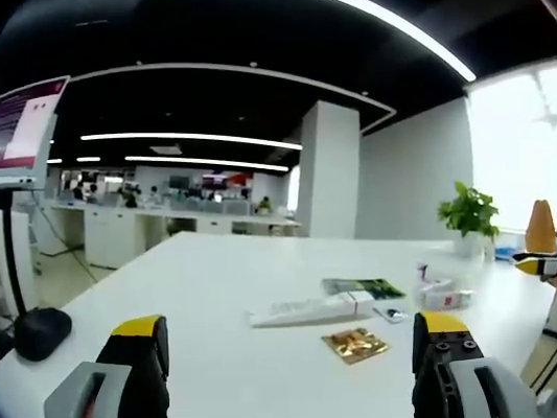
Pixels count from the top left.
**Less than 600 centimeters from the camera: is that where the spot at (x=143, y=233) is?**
yep

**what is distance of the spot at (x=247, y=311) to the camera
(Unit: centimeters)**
30.7 centimeters

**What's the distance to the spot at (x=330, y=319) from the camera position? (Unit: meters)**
0.292 meters

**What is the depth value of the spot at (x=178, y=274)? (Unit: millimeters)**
440 millimeters

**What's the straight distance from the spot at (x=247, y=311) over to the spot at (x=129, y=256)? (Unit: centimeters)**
263.7 centimeters

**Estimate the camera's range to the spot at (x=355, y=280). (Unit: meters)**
0.478 meters

